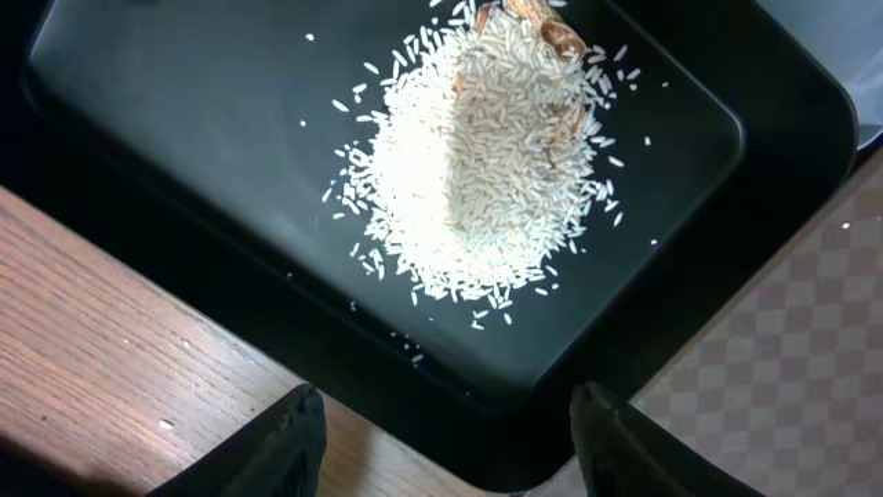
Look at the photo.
[request] Break down the path from the hand to the black tray at (182,83) into its three gripper-frame parts. Tell me briefly.
[reply] 10.3 centimeters left, 5.4 centimeters up and 11.5 centimeters forward, gripper frame.
